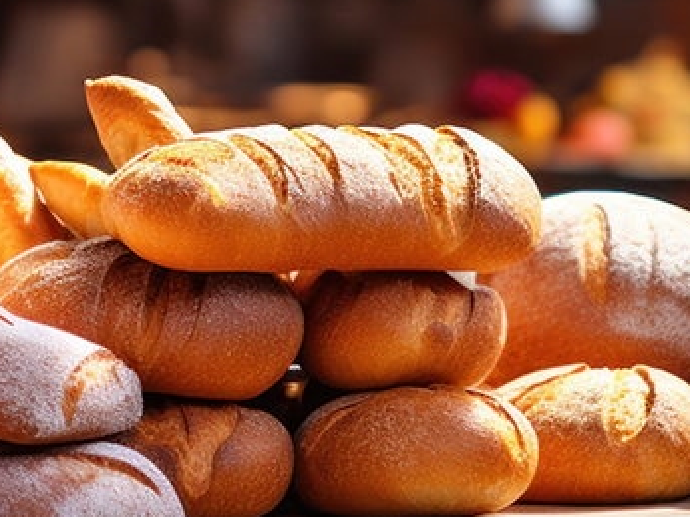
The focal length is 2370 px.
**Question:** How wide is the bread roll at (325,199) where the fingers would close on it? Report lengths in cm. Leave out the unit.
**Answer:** 8.6

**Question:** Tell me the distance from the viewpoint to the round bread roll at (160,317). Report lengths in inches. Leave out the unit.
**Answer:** 57.1

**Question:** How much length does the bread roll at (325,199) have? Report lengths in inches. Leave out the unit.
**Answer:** 10.6

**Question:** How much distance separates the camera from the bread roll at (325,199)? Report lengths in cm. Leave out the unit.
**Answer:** 144.7

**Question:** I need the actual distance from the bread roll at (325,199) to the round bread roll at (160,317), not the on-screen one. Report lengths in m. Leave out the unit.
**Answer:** 0.124

